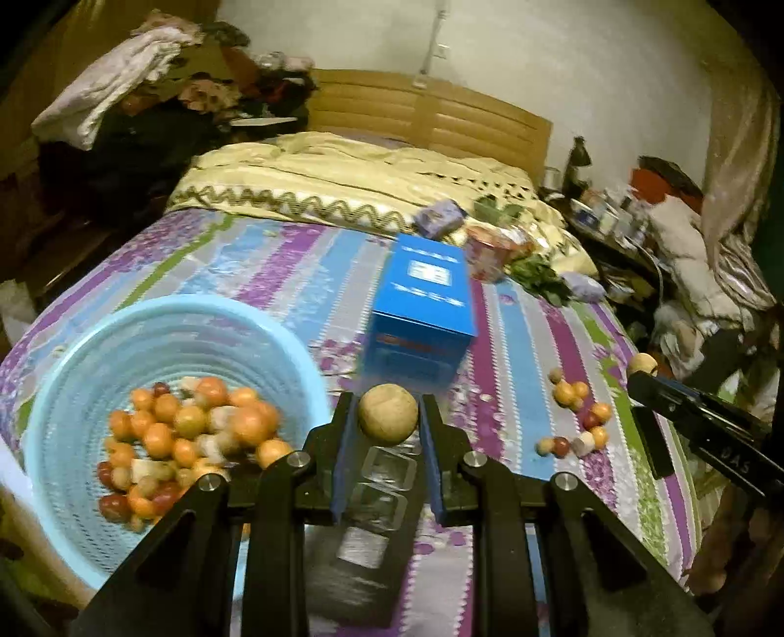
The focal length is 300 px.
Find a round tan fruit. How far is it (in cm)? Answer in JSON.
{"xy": [386, 414], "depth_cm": 11.2}
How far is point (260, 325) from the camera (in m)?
0.306
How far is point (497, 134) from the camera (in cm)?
138.7
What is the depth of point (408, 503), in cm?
20.0
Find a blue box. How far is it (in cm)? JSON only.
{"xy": [421, 299], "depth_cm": 24.5}
